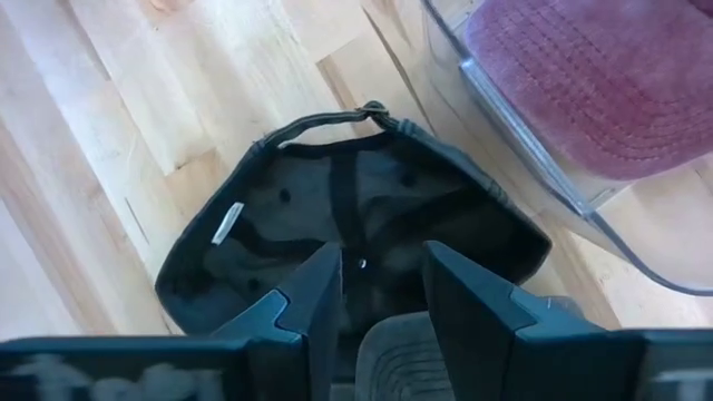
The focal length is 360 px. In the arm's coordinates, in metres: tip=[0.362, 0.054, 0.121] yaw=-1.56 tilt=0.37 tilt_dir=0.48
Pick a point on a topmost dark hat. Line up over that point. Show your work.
Topmost dark hat: pixel (345, 234)
Spot straight below the gripper: (404, 224)
Error right in the picture: about -0.038 m
Error up in the picture: about -0.008 m
Picture right, in the arm's axes = (cos(yaw), sin(yaw)) = (cos(-1.56), sin(-1.56)) = (0.011, -1.000)
Picture up, in the arm's axes = (-sin(yaw), cos(yaw)) = (1.000, 0.011)
Move = error right * picture right + error up * picture up = -0.038 * (0.011, -1.000) + (-0.008) * (1.000, 0.011) = (-0.008, 0.038) m
Goal = tip + move = (0.362, 0.054) + (-0.008, 0.038) = (0.354, 0.092) m
Distance to move = sqrt((-0.008)^2 + 0.038^2) = 0.039 m
Lined up before the move (within 0.02 m)? 0.039 >= 0.02, so no
